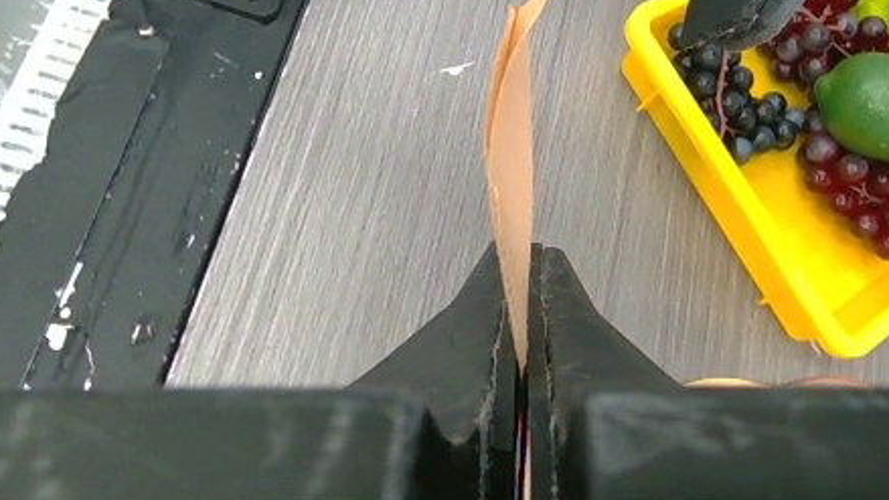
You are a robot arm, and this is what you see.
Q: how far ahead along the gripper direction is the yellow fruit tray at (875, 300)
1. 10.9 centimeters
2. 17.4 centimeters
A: 2
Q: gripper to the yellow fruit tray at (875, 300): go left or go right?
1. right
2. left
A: 1
